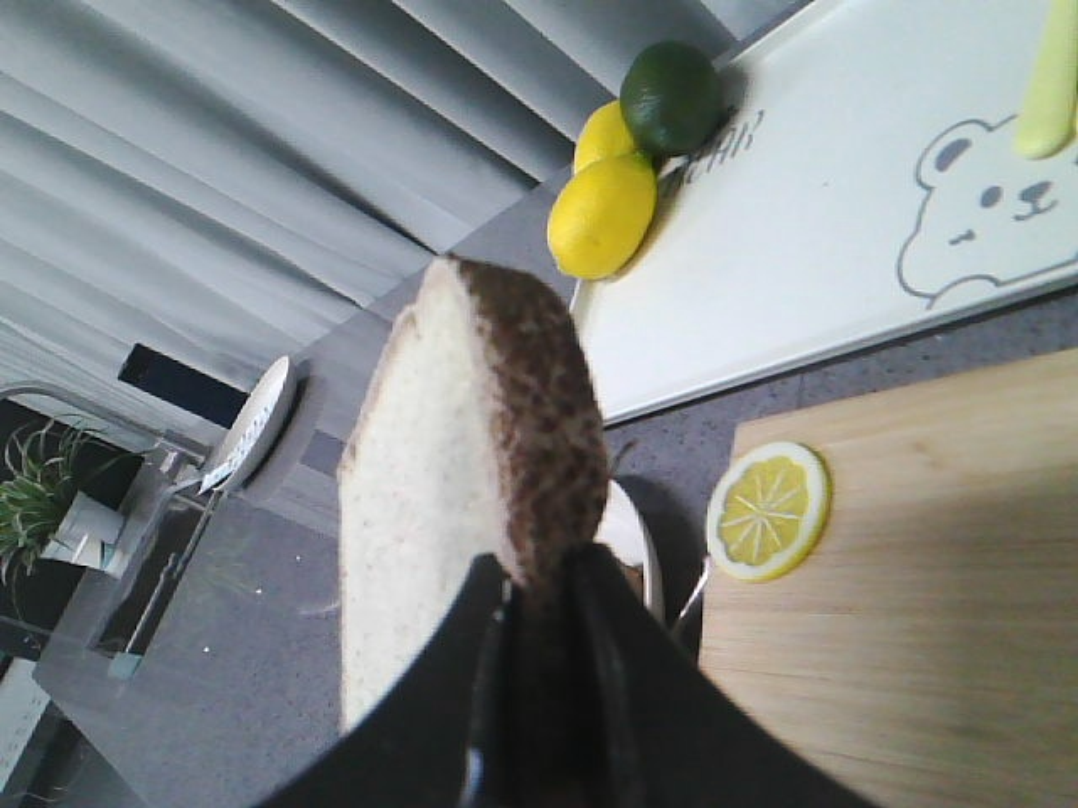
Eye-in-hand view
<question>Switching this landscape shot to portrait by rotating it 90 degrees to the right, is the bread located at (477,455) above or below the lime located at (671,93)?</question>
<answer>above</answer>
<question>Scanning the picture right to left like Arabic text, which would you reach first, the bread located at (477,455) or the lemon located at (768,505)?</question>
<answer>the lemon</answer>
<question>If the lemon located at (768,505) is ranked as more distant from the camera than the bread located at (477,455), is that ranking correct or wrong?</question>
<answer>correct</answer>
